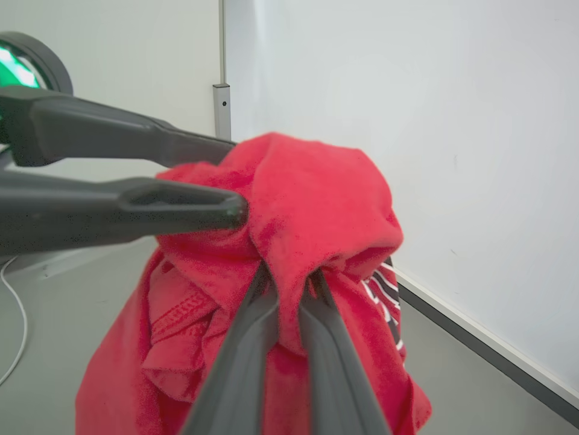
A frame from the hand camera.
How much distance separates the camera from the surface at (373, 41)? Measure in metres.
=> 0.493 metres.
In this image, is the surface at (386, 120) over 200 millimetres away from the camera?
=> Yes.
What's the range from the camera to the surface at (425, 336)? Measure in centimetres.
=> 51.2 centimetres.
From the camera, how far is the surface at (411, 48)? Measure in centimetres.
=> 45.2 centimetres.
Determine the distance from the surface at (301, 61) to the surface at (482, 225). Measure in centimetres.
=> 45.5 centimetres.
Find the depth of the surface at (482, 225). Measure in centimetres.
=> 43.9 centimetres.
